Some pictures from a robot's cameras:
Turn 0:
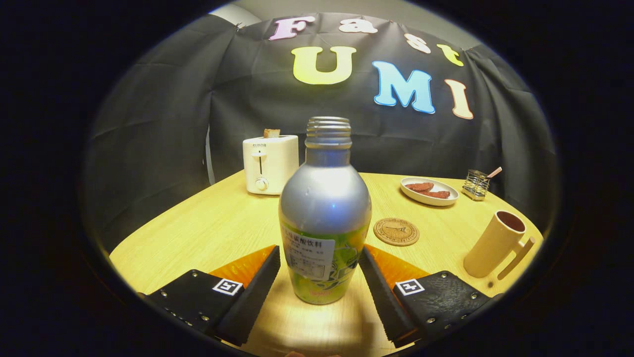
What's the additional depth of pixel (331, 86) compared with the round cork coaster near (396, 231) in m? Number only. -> 0.33
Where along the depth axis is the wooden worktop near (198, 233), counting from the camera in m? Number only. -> 0.22
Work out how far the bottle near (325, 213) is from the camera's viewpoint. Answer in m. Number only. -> 0.09
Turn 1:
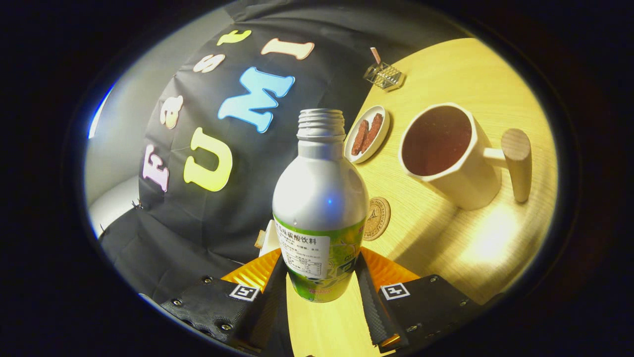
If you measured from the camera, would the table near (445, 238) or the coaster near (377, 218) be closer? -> table
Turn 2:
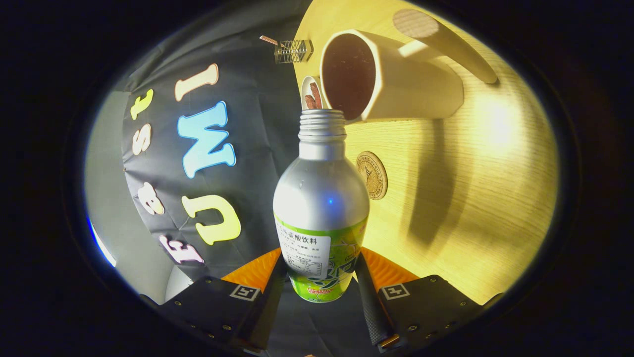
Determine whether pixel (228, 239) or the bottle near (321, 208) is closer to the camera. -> bottle near (321, 208)
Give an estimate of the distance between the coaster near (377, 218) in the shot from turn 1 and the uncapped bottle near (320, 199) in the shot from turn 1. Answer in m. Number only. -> 0.25
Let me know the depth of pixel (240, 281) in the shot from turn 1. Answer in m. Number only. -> 0.08
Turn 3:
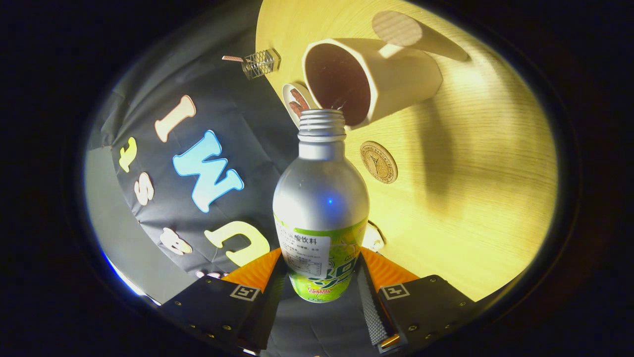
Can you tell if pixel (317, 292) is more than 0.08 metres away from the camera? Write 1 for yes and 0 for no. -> 1
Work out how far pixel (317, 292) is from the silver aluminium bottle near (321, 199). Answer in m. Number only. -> 0.11
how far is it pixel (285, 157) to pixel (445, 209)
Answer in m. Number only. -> 0.62
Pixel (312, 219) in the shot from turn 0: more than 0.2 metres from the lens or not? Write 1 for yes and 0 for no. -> 0
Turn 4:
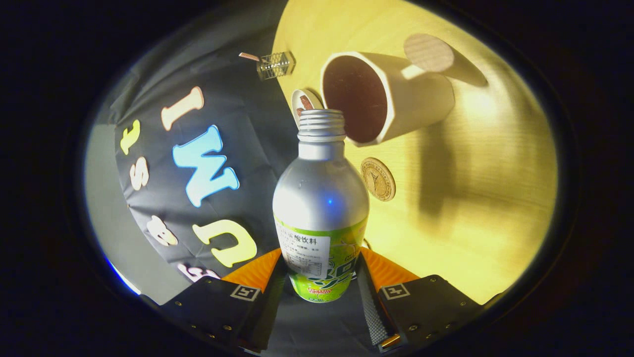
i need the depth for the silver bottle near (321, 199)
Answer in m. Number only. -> 0.08
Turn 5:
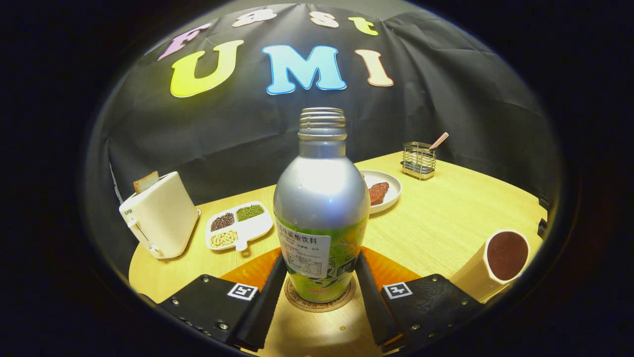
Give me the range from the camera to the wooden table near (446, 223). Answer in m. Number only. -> 0.23
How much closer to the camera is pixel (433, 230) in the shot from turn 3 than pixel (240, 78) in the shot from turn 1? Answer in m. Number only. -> 0.29
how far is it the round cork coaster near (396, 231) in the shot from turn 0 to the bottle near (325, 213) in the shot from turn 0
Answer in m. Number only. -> 0.23
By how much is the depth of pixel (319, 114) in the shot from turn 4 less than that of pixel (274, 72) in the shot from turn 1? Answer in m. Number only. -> 0.49
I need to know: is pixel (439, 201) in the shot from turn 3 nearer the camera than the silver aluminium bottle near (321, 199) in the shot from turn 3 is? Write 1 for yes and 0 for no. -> 0
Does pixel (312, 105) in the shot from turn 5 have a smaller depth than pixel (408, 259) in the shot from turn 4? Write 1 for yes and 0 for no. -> 0
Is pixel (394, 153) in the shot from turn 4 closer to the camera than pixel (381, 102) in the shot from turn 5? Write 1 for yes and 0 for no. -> 1
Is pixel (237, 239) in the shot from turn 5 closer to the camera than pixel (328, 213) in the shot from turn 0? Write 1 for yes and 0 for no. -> 0
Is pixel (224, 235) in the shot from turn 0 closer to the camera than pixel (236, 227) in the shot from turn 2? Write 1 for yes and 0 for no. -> 1
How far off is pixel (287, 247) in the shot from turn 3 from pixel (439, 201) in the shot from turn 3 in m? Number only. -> 0.23
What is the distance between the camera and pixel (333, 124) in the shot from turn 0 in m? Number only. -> 0.09
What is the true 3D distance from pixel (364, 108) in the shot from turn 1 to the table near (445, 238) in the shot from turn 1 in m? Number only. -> 0.66
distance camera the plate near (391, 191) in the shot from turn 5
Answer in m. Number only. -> 0.35
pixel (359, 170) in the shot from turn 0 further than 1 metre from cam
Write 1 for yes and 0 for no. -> 0
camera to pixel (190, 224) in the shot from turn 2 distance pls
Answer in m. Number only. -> 0.63
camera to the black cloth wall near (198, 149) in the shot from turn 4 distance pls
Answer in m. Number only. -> 0.57
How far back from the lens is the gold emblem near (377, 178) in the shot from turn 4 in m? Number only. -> 0.31
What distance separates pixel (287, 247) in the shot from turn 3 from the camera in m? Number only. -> 0.10
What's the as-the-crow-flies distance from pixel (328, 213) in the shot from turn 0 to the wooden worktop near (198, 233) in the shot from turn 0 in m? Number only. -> 0.29
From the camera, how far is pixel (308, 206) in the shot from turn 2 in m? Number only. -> 0.08
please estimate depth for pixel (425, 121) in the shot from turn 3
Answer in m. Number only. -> 0.15
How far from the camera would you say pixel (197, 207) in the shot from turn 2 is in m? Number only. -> 0.62
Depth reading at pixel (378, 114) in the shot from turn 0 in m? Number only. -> 0.62
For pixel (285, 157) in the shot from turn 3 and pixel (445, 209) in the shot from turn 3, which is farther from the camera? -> pixel (285, 157) in the shot from turn 3
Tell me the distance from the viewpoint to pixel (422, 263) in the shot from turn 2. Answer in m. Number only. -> 0.20
